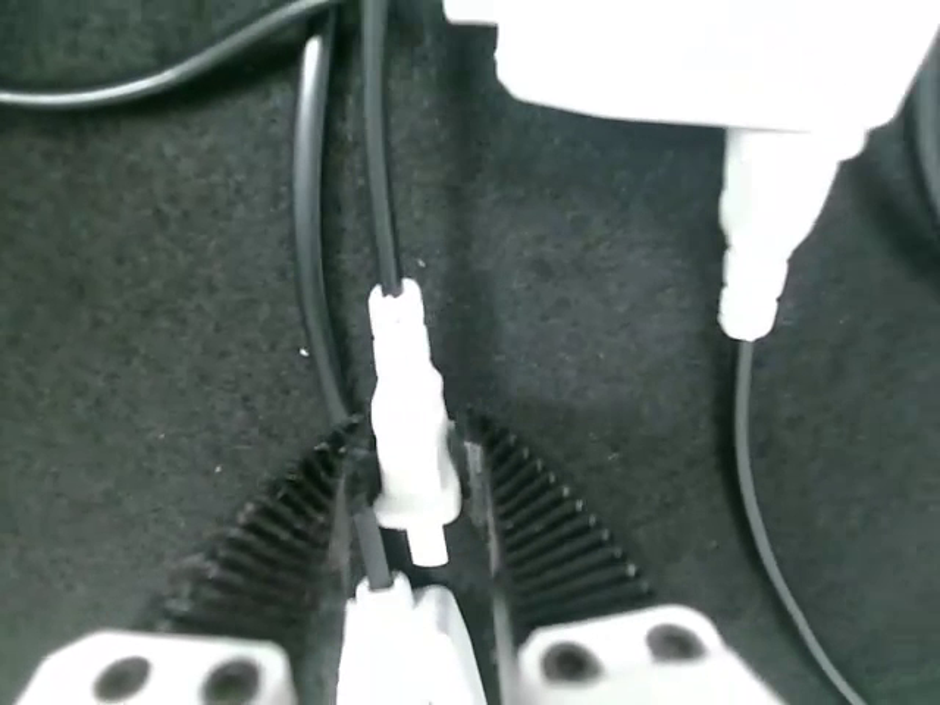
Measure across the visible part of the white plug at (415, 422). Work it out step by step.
Actual span ≈ 1.4 cm
Edges: (372, 424), (447, 421)
Apparent span = √((447 − 372)² + (424 − 421)²) = 75 px
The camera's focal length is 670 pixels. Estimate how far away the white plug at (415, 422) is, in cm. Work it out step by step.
Depth = focal length × actual span / apparent span = 670 × 1.4 / 75 = 12.5 cm
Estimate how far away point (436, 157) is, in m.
0.114
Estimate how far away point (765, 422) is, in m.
0.138
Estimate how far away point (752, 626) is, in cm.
16.2
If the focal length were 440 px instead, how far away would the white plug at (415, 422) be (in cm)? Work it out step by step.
Depth = focal length × actual span / apparent span = 440 × 1.4 / 75 = 8.2 cm
